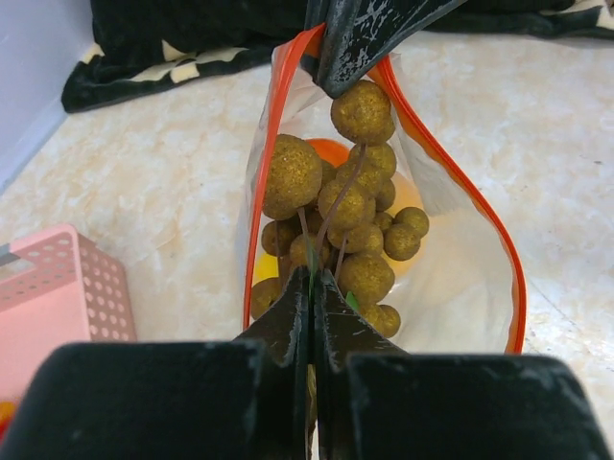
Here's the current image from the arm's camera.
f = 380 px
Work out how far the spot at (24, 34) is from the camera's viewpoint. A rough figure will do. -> It's about 46 cm away.
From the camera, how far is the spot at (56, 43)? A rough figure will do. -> About 50 cm from the camera.
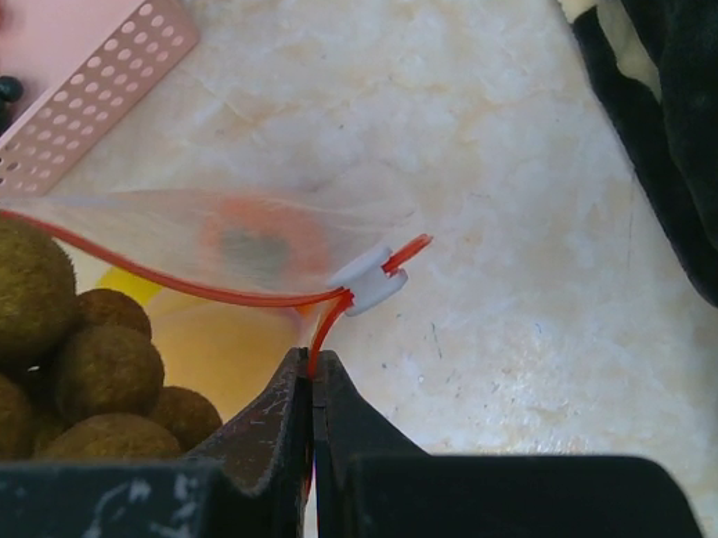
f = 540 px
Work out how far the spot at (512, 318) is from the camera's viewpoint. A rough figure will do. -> It's about 36 cm away.
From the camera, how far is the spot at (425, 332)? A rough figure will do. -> About 37 cm from the camera.
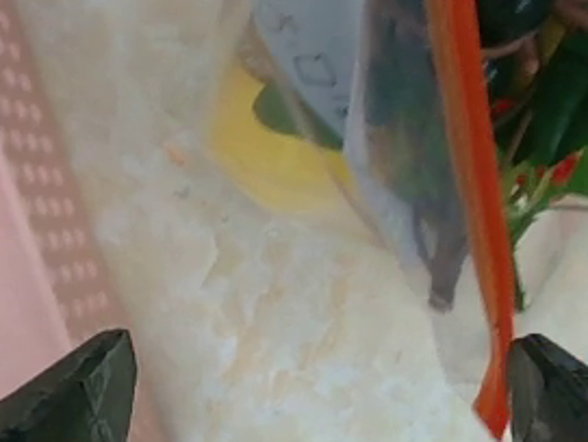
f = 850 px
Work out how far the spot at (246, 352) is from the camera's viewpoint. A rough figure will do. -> It's about 39 cm away.
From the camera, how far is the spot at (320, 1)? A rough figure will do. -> About 18 cm from the camera.
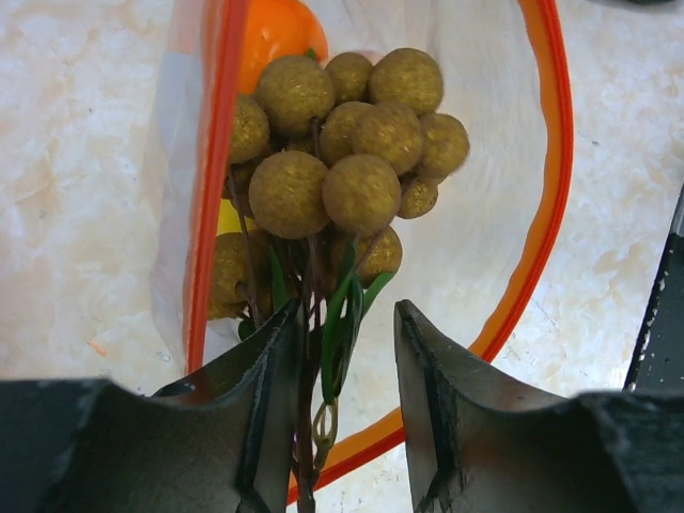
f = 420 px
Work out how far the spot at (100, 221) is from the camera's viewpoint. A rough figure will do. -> It's about 30 cm away.
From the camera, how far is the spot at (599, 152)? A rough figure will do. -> About 36 cm from the camera.
